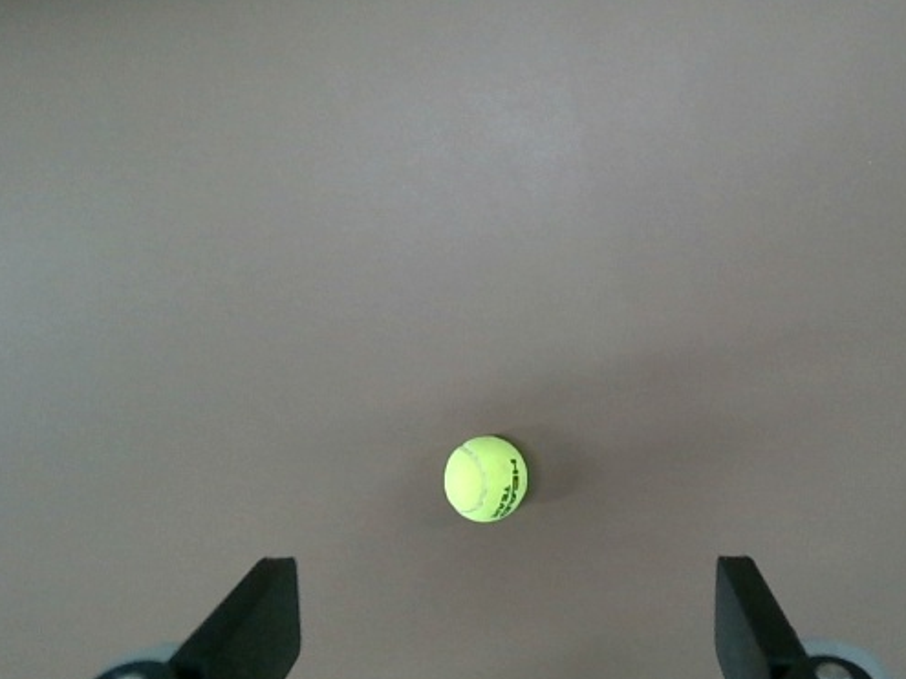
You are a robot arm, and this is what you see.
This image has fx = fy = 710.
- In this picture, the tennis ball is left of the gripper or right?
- left
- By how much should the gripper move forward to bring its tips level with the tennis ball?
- 37.2 cm
